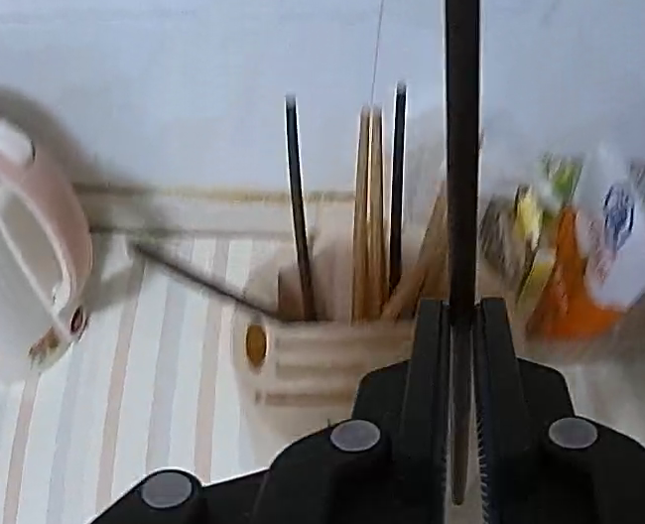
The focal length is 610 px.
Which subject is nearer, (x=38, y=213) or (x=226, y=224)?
(x=38, y=213)

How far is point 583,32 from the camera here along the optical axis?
397 millimetres

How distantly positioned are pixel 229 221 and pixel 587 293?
318mm

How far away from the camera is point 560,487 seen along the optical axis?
0.078 meters

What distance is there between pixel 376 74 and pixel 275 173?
0.134m

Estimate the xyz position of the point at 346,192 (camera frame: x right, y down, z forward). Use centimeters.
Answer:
(2.2, -6.2, 54.4)

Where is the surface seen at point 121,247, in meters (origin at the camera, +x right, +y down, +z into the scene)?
(-0.193, -0.008, 0.567)

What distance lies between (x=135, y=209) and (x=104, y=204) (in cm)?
3.2

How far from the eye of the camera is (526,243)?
42.3 cm

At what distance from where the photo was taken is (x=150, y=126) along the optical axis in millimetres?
490

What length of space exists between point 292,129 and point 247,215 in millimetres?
113

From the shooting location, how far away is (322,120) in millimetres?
479

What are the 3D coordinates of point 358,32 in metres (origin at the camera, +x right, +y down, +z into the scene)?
(0.023, -0.161, 0.410)

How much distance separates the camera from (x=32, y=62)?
1.440 ft

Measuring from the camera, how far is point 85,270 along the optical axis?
42.3 cm

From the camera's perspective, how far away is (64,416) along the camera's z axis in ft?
1.552

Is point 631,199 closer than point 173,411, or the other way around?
point 631,199

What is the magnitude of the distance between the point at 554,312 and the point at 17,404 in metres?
0.453

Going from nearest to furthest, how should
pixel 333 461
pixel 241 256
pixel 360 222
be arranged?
pixel 333 461, pixel 360 222, pixel 241 256

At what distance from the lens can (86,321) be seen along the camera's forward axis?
20.63 inches

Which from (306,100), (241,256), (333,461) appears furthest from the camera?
(241,256)

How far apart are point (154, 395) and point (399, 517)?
1.449 feet

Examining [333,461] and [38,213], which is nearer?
[333,461]
